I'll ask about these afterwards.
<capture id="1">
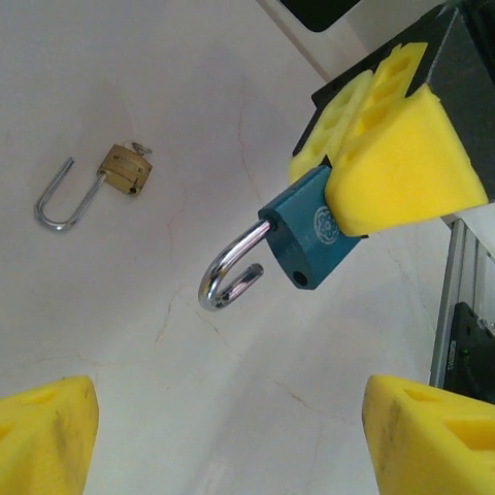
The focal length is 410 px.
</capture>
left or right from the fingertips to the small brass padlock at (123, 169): Left.
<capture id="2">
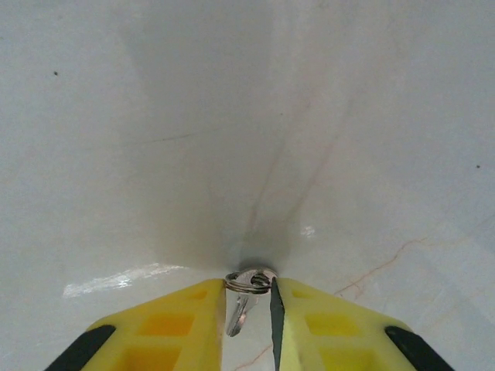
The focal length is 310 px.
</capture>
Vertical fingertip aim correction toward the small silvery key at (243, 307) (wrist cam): Down.
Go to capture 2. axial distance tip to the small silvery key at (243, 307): 0.6 cm.
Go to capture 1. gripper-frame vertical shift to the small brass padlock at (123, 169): Up by 0.4 cm.
